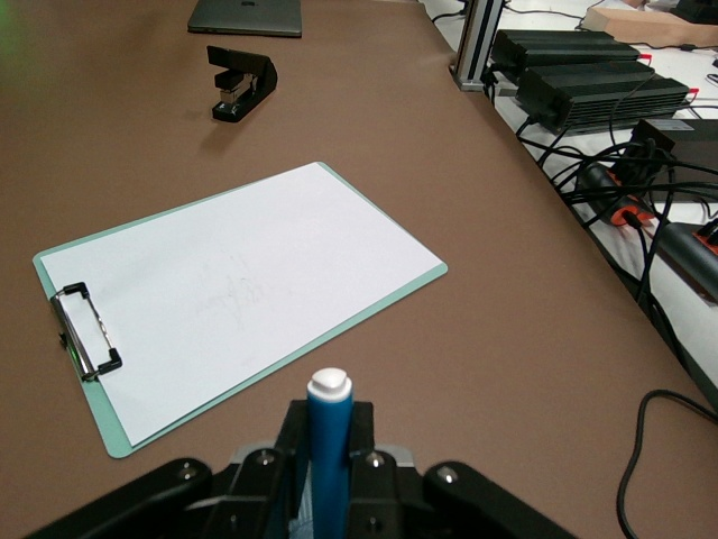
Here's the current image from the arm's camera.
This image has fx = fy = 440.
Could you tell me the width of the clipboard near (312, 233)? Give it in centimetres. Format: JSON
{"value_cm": 29.7}
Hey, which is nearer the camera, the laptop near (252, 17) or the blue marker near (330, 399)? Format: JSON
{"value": "blue marker"}
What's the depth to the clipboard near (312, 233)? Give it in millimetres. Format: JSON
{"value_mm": 436}
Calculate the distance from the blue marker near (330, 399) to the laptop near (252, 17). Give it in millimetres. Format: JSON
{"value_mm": 923}
